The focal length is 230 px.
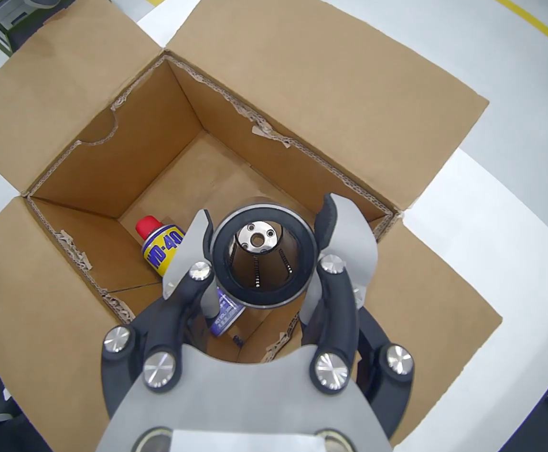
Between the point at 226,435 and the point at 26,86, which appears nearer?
the point at 226,435

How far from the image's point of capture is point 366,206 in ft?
0.72

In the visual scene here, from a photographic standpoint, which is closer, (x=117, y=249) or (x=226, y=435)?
(x=226, y=435)

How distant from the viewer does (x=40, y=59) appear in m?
0.21

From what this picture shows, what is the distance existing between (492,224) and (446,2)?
1.80 metres

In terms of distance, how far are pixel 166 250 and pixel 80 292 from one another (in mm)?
107

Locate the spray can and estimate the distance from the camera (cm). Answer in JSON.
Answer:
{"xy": [161, 248], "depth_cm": 29.1}

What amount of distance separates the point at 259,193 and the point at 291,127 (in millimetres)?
166

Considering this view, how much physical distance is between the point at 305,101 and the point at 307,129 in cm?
2.8

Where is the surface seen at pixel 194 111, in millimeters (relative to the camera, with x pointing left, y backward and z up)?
(124, -332, 177)

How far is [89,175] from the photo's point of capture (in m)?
0.27

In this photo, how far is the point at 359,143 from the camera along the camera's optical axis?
204 mm

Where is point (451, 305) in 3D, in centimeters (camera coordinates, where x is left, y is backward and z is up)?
(-14.6, -19.3, -6.6)

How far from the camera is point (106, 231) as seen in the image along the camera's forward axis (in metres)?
0.31

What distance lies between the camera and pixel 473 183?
377mm

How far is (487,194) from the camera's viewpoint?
14.68 inches

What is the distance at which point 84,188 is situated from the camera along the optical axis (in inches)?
10.77

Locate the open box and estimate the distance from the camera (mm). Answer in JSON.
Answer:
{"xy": [157, 127], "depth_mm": 307}

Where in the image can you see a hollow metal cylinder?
[271, 275]

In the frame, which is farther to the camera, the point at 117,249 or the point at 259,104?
the point at 117,249
